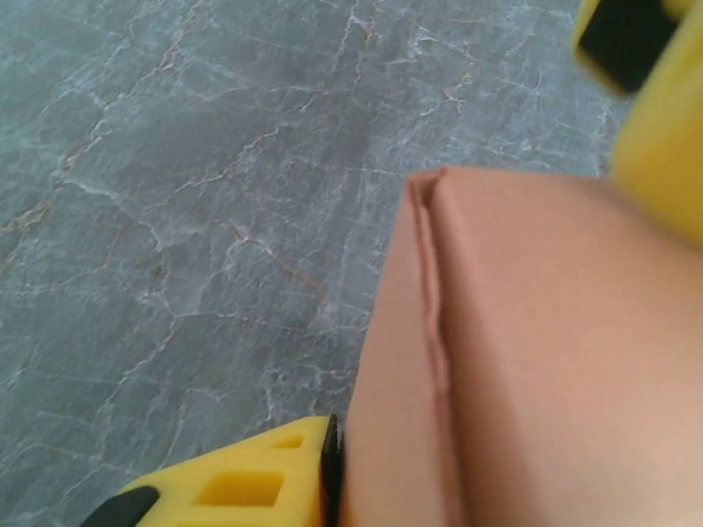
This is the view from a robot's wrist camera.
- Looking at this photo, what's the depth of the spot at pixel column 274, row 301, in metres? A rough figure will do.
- About 0.14 metres.
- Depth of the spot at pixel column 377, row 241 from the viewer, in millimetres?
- Roughly 159 millimetres from the viewpoint.
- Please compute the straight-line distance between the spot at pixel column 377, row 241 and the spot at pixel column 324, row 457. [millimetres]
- It comes to 90 millimetres.
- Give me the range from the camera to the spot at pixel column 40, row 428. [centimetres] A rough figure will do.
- 12 centimetres from the camera.
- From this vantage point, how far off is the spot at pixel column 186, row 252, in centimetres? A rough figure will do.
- The camera is 15 centimetres from the spot at pixel column 186, row 252.
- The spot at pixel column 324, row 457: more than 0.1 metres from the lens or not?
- No
